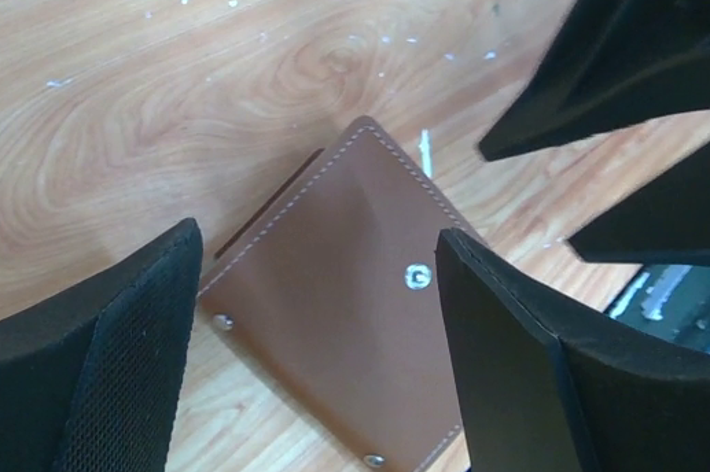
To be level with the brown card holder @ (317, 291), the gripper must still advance 6 millimeters.
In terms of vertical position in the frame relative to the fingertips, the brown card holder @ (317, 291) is further down.
